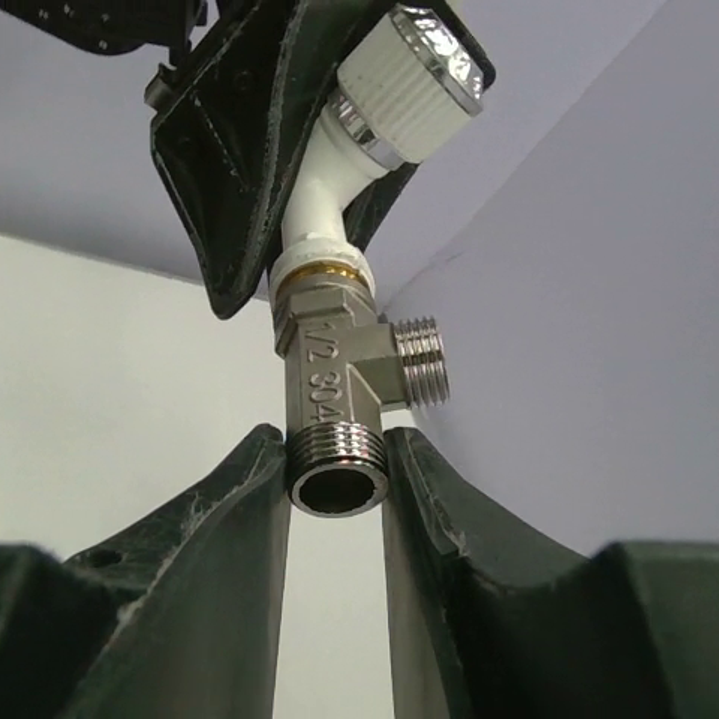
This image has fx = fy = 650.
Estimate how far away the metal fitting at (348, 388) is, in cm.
14.1
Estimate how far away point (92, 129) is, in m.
0.690
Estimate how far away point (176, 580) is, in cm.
5.8
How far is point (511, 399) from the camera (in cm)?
86.0
